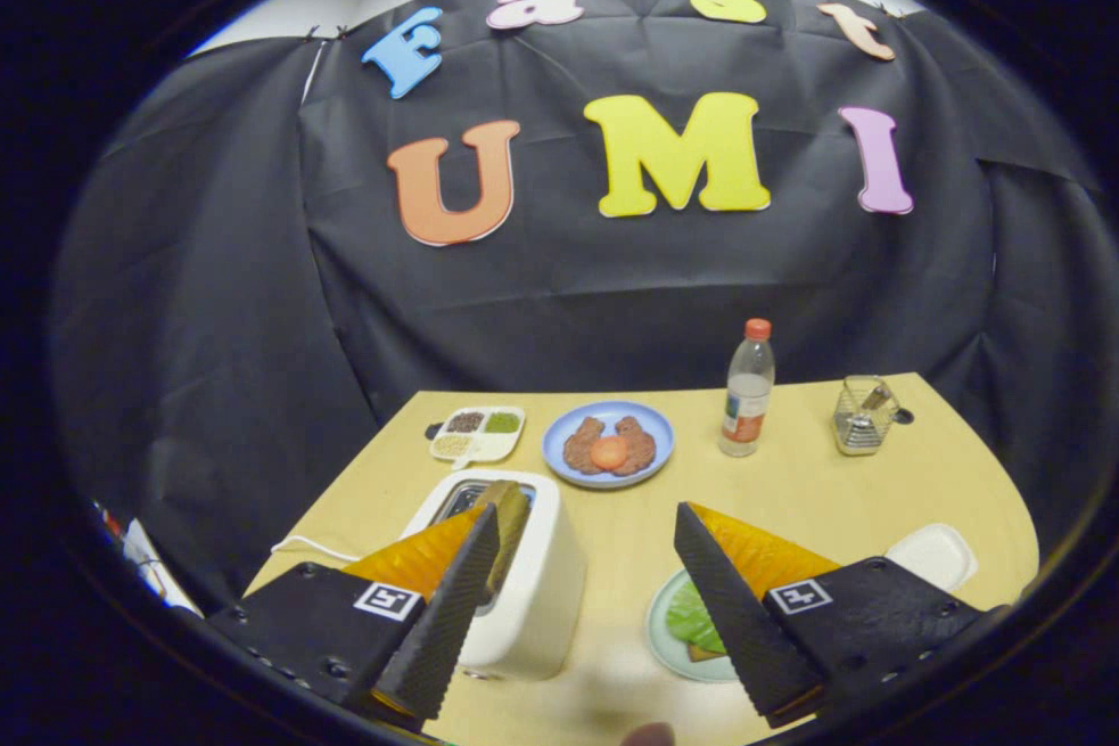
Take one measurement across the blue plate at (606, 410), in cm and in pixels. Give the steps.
Physical size ≈ 20.6 cm
Edge pixels: (543, 444), (673, 444)
Apparent size = 673 - 543 = 130 px
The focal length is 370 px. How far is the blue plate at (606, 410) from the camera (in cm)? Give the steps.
Distance = focal length × physical size / apparent size = 370 × 20.6 / 130 = 58.6 cm
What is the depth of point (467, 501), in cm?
29.3
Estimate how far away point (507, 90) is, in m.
0.587
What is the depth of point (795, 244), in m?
0.664
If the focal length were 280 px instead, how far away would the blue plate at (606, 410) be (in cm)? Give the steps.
Distance = focal length × physical size / apparent size = 280 × 20.6 / 130 = 44.4 cm
